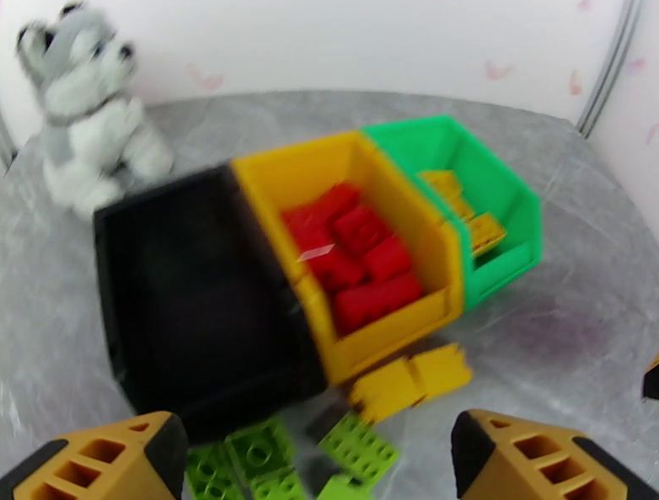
What's the camera's distance to the surface at (111, 392)? Report lengths in millimeters. Format: JSON
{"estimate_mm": 219}

From this vantage point, how far off is the yellow bin located at (373, 339)? Report lengths in millimeters. Format: JSON
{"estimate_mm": 229}

Under 500 millimetres from the camera, the black bin located at (188, 305)? Format: JSON
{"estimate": true}

What distance is the surface at (32, 348) from the camera at? Report lengths in millimeters. Format: JSON
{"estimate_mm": 223}

Tell me the distance from the viewpoint to the green bin located at (500, 264). Report lengths in millimeters. Format: JSON
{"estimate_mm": 275}

From this vantage point, how far off is the loose green legos located at (259, 453)? Report lengths in millimeters. Format: JSON
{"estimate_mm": 179}

Looking from the camera, how much further away is the surface at (334, 400) than the surface at (345, 487)? Report lengths in millimeters. Format: JSON
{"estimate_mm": 64}

